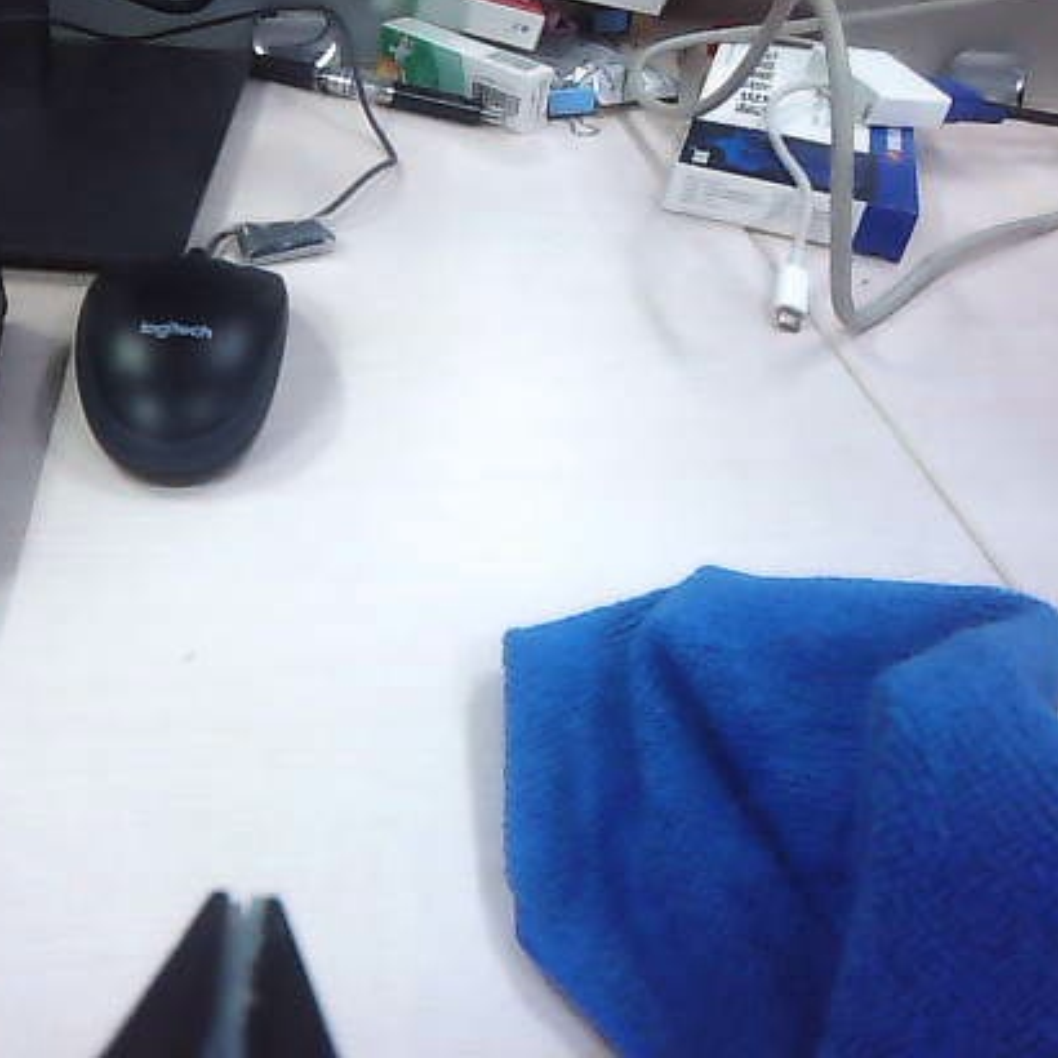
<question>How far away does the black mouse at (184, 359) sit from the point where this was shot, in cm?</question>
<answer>32.3 centimeters</answer>
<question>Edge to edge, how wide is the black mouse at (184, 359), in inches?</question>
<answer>2.3 inches</answer>
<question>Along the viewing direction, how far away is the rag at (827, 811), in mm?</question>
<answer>222 millimeters</answer>
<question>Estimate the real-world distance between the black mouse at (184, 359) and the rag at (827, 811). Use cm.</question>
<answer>19.3 centimeters</answer>
